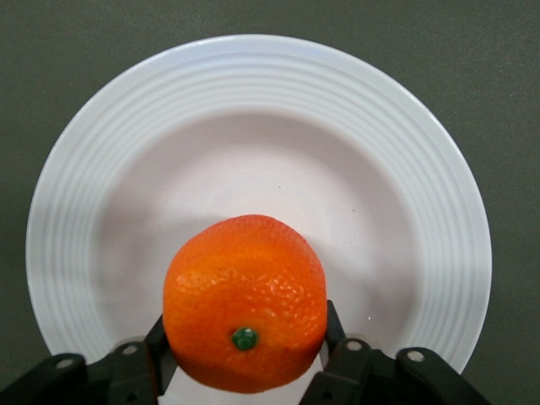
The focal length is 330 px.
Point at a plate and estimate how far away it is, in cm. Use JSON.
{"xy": [101, 152], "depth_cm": 15.3}
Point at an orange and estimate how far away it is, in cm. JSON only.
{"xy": [245, 305], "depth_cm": 10.8}
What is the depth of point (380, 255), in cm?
16.8
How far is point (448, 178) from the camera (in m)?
0.145
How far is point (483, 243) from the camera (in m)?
0.146
